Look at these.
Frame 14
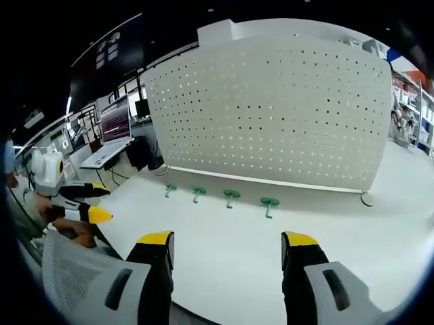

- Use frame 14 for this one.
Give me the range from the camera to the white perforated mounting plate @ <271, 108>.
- 28.4 centimeters
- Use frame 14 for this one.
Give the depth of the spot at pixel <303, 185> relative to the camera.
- 34.4 centimeters
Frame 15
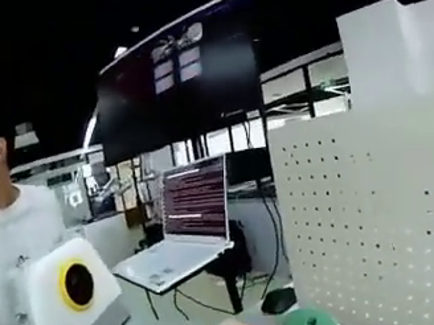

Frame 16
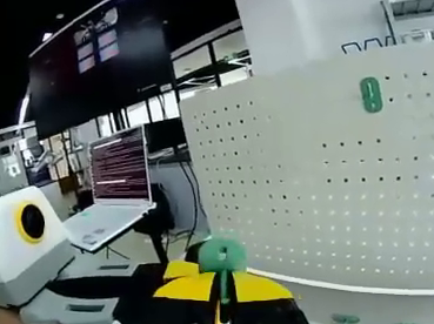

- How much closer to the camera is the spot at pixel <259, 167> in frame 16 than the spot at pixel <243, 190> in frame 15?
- 269.7 centimeters
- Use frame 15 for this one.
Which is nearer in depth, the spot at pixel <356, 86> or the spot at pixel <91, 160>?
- the spot at pixel <356, 86>
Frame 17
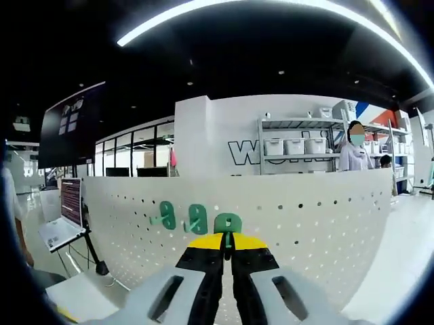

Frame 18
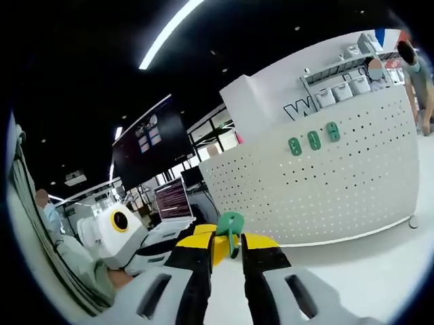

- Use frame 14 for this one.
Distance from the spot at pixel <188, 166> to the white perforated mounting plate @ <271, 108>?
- 32.4 centimeters
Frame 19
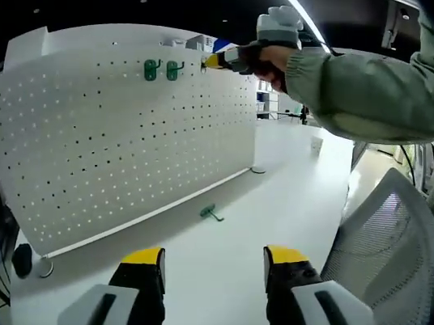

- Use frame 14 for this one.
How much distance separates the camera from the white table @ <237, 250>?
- 22.7 centimeters
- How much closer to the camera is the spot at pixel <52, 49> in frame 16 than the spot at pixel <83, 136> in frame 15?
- 433.4 centimeters
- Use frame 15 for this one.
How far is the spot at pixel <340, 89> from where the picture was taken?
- 355.7 centimeters
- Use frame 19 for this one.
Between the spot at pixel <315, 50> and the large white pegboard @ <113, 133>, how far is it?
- 547.2 centimeters
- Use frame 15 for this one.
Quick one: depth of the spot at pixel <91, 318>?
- 12.8 centimeters
